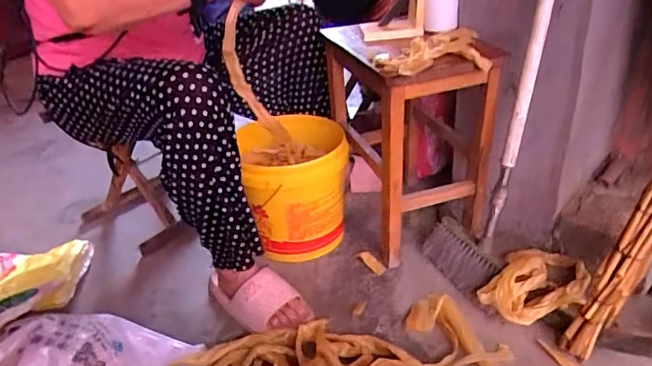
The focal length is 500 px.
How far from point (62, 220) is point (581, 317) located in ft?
3.874

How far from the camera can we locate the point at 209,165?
0.775m

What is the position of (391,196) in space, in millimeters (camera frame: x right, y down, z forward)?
(119, 24, 903)

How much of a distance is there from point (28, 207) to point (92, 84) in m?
0.693

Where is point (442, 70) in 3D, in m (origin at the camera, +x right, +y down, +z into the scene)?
(0.195, -0.188, 0.837)

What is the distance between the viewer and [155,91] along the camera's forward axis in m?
0.743

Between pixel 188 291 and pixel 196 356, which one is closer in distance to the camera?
pixel 196 356

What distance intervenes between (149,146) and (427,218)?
0.662 meters

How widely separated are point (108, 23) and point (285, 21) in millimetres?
392

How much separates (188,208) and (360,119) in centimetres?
66.2

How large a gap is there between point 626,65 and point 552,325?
553 millimetres

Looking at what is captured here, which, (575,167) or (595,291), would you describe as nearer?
(595,291)

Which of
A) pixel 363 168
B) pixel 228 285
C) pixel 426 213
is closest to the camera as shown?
pixel 228 285

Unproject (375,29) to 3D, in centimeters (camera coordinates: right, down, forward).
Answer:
(9.8, -30.2, 98.1)

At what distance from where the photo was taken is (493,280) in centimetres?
88.8

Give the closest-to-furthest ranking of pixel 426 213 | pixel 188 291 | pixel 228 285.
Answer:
pixel 228 285, pixel 188 291, pixel 426 213

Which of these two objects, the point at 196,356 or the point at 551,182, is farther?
the point at 551,182

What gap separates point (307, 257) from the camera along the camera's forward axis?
3.507 ft

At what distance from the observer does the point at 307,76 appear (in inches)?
45.41

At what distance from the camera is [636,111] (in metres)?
1.057

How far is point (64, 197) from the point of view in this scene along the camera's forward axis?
4.507 ft

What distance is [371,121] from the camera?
4.279 ft

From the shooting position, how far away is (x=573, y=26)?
2.758 ft
